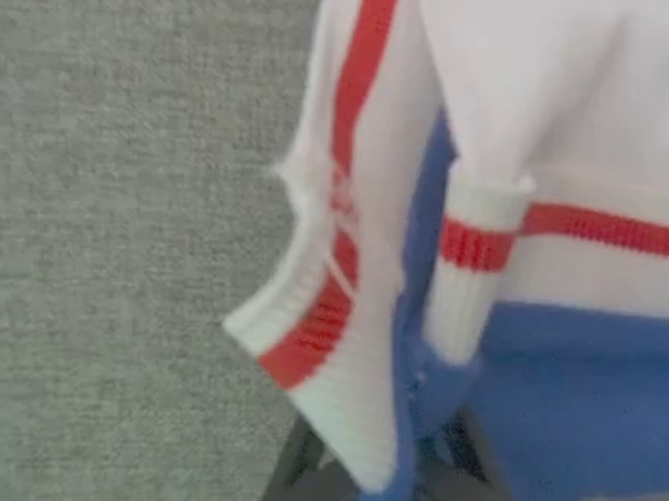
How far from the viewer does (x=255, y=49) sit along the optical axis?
0.121 metres

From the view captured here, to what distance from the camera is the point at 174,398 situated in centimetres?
11.6

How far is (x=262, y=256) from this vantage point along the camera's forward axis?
4.66 inches

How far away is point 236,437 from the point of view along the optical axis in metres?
0.117

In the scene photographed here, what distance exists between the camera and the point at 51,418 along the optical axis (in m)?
0.115

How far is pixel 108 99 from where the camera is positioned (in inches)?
4.67

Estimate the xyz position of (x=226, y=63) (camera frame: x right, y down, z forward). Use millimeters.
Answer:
(-17, -29, 120)

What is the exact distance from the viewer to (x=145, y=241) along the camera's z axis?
117 mm

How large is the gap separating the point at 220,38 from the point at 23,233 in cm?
4.2

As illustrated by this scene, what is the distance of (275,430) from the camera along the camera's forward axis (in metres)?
0.118

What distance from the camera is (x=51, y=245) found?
116 millimetres

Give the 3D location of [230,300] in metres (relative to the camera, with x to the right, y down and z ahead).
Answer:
(-0.016, 0.008, 0.118)

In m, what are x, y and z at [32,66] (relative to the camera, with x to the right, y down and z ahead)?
(-0.045, -0.028, 0.119)
